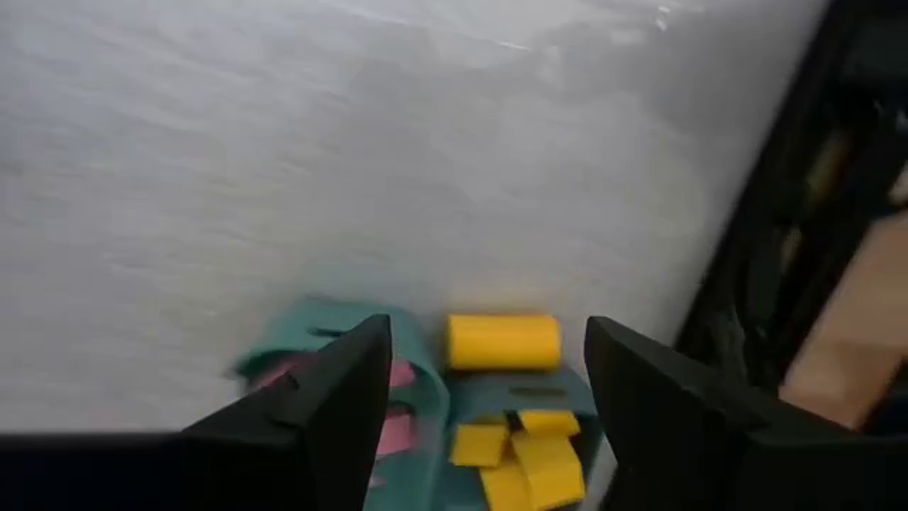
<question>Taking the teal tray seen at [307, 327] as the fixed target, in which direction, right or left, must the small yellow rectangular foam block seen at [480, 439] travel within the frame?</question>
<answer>left</answer>
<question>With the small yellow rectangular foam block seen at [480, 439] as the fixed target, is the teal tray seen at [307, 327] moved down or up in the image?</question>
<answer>down</answer>
